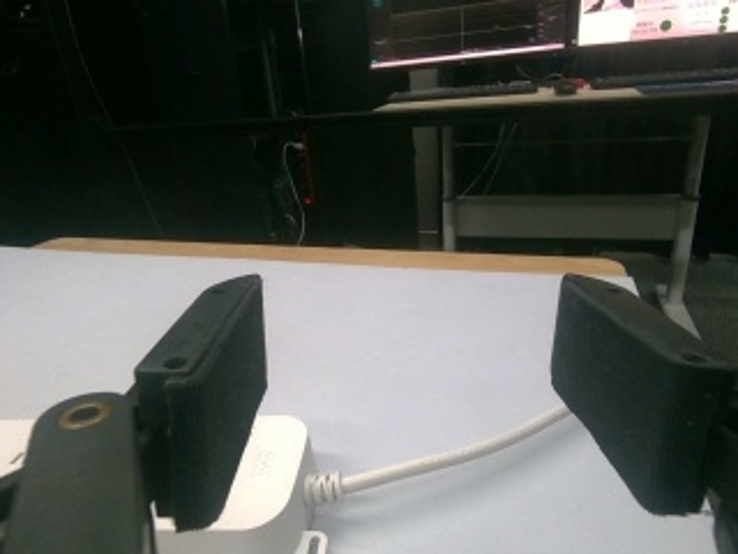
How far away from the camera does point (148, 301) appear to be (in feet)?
1.561

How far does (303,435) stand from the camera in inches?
9.23

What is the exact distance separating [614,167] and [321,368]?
1.828 m

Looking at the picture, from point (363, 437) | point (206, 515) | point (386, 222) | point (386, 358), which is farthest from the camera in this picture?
point (386, 222)

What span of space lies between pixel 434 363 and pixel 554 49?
1461mm

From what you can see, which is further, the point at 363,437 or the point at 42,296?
the point at 42,296

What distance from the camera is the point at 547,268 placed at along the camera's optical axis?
0.511 m

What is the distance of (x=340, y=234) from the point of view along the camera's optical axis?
2237mm

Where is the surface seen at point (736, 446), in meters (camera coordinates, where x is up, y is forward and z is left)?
(-0.021, 0.064, -0.046)

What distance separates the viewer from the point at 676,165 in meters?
1.774

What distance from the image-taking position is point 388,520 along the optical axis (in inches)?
8.87

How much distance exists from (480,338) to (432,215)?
1.729 meters

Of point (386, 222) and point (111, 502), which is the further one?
point (386, 222)

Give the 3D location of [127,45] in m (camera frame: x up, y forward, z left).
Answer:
(0.680, 1.442, 0.707)

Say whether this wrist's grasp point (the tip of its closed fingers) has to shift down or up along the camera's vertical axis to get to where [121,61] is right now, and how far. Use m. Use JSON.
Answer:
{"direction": "up", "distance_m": 0.645}

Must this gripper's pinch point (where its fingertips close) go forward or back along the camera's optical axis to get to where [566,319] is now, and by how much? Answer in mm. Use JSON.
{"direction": "back", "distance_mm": 17}

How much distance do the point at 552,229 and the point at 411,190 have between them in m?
0.586

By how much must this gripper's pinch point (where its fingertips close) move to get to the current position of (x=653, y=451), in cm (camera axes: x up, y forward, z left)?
(-1.6, -4.1, -3.4)

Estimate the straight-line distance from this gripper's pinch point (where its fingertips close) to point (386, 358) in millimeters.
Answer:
247

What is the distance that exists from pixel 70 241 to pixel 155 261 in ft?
0.914

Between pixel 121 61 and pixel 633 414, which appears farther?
pixel 121 61

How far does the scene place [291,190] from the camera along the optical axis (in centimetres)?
210.6

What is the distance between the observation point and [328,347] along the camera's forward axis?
37.3 cm

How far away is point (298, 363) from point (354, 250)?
0.879 feet

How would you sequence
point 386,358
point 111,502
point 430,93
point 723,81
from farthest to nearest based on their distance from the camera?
point 430,93, point 723,81, point 386,358, point 111,502

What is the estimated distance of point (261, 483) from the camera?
0.207m

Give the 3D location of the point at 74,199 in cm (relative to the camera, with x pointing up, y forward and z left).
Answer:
(20.2, 128.2, 76.9)
